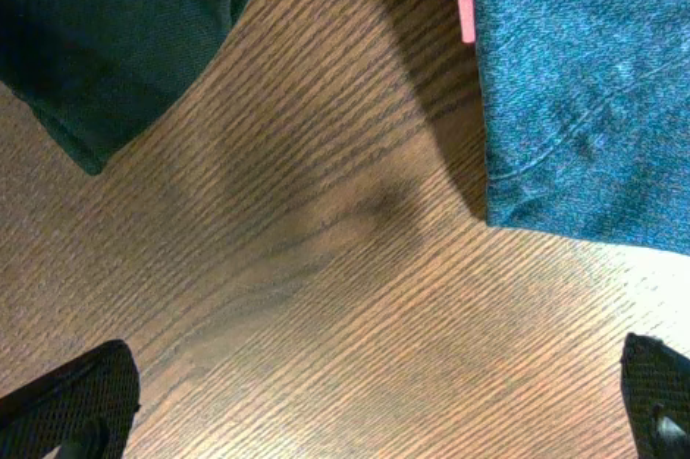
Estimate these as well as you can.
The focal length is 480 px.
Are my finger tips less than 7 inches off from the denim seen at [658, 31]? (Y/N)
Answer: Y
